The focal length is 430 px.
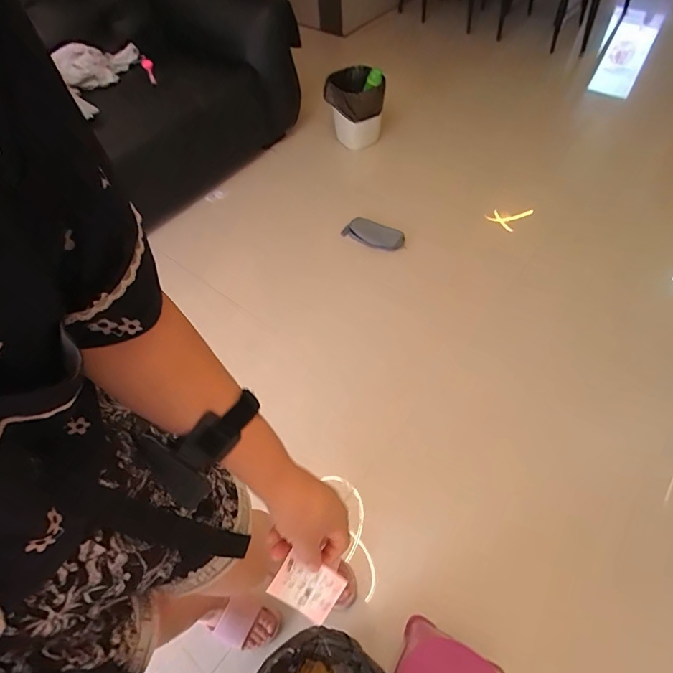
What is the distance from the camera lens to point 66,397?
0.26 meters

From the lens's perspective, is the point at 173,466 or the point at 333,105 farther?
the point at 333,105

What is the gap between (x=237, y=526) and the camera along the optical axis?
0.59m

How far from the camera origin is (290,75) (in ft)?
7.25

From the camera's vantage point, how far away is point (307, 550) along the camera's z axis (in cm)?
40.3

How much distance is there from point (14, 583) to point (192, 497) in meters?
0.13

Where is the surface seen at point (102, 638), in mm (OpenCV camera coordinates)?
(-235, 304, 435)

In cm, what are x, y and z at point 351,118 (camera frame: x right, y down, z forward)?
(7.3, -107.7, 213.3)

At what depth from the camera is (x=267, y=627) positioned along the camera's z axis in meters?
1.02

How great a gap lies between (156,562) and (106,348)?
0.832 feet

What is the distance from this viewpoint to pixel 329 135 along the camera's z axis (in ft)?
7.48

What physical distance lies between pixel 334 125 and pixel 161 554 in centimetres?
222.8

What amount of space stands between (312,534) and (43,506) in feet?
0.73

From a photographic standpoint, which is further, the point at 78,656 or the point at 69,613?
the point at 78,656

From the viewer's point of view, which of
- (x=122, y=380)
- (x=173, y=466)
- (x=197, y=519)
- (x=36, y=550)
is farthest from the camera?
(x=197, y=519)

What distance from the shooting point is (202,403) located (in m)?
0.35

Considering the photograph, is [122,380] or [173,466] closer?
[122,380]

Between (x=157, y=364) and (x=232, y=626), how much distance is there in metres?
0.95

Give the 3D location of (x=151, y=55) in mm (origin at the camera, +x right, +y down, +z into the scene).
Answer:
(-901, -1365, 2102)

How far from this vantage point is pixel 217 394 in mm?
357

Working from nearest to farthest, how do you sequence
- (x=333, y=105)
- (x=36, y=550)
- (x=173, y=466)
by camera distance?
(x=36, y=550), (x=173, y=466), (x=333, y=105)

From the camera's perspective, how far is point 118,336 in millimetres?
315

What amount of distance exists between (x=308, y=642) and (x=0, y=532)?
723mm
